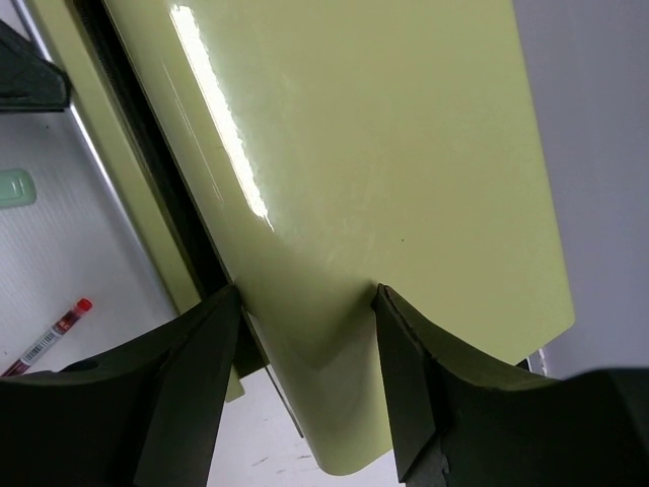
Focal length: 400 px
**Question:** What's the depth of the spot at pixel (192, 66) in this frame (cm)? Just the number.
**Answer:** 11.8

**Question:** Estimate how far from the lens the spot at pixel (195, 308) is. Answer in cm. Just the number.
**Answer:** 11.6

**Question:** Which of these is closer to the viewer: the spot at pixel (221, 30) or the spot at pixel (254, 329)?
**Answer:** spot at pixel (221, 30)

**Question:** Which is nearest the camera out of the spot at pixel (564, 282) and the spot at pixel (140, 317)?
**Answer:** spot at pixel (564, 282)

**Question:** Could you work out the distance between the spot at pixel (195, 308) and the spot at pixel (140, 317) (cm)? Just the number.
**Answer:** 22.9

